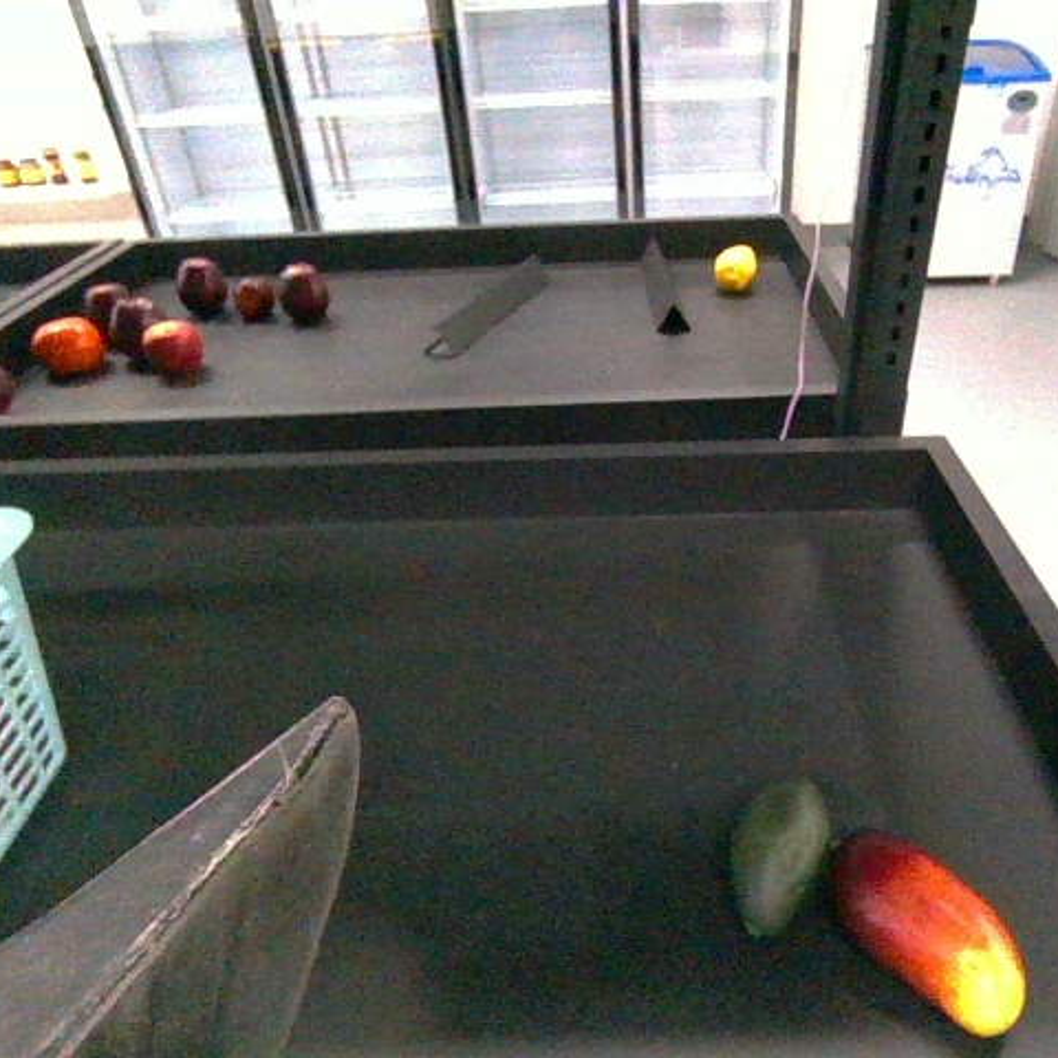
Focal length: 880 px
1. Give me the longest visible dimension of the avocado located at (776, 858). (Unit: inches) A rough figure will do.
4 in.
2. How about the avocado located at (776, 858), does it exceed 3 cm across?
Yes.
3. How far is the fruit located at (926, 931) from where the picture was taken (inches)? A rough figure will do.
18 in.
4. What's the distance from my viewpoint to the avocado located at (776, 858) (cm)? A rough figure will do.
50 cm.
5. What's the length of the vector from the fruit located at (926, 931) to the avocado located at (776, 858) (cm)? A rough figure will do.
9 cm.
